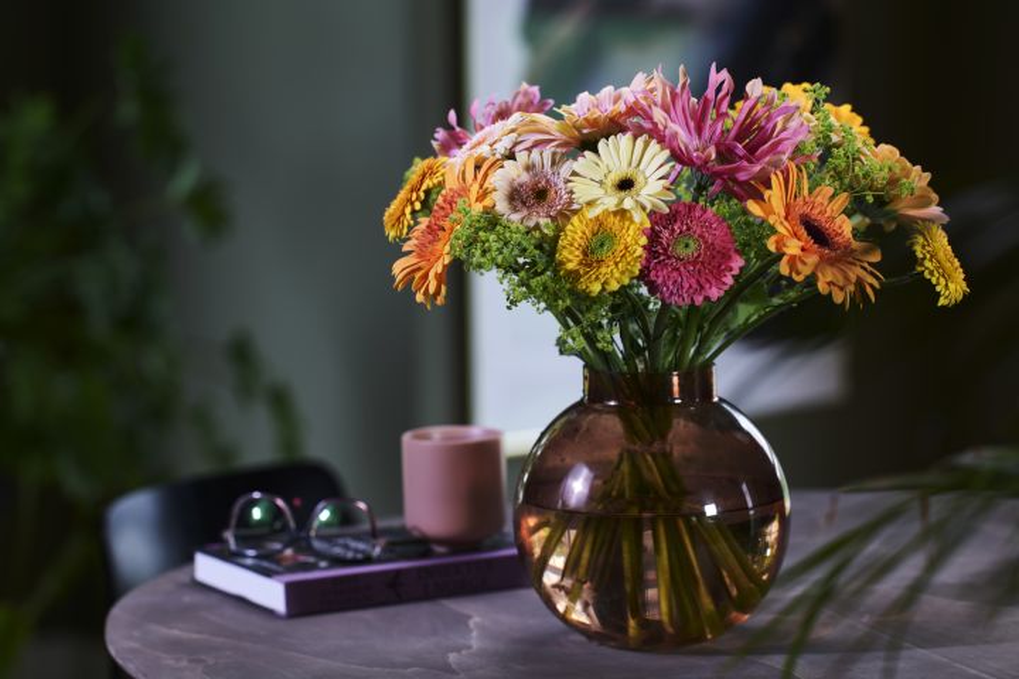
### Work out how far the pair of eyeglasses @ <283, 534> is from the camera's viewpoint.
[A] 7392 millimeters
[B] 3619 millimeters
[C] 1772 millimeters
C

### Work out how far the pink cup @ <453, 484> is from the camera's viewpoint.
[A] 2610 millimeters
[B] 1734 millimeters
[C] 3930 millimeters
B

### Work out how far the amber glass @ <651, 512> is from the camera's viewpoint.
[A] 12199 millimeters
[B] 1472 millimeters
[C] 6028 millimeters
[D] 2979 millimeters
B

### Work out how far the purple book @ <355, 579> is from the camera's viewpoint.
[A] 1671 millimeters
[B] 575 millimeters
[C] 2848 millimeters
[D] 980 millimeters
A

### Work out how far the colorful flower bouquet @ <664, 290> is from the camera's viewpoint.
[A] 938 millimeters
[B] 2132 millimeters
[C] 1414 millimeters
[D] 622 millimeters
C

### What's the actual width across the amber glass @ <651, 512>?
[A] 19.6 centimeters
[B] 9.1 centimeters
A

